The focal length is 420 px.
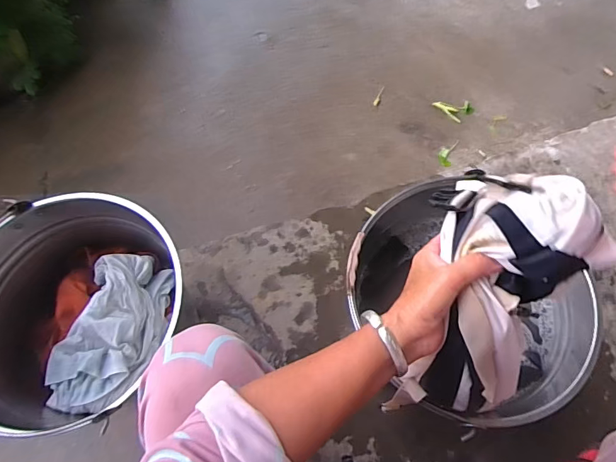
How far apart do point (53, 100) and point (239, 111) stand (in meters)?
0.565

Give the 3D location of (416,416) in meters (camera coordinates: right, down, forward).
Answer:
(0.193, 0.329, 0.751)

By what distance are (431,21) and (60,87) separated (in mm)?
1131

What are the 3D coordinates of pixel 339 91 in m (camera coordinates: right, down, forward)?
(0.086, -0.384, 1.166)

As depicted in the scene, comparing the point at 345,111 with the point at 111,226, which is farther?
the point at 345,111

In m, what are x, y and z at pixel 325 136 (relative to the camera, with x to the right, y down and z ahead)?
(0.045, -0.246, 1.099)

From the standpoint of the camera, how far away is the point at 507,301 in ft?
1.196

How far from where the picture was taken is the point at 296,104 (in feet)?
3.696

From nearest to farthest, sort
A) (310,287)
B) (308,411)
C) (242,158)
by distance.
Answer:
(308,411), (310,287), (242,158)

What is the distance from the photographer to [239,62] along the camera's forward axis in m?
1.233

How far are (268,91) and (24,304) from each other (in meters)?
0.786

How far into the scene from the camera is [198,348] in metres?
0.386

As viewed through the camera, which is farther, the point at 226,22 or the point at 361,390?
the point at 226,22

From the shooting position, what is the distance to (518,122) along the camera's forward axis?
1111 mm

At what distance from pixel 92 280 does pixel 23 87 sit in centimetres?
78.1

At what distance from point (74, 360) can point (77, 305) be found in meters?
0.091

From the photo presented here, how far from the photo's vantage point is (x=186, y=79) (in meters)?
1.215

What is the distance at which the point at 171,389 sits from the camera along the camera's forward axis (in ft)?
1.195

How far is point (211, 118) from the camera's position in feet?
3.796

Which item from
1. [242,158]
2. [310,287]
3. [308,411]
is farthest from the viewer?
[242,158]

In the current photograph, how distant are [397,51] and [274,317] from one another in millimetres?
865

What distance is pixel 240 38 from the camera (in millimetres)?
1270

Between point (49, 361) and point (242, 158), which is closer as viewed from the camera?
point (49, 361)
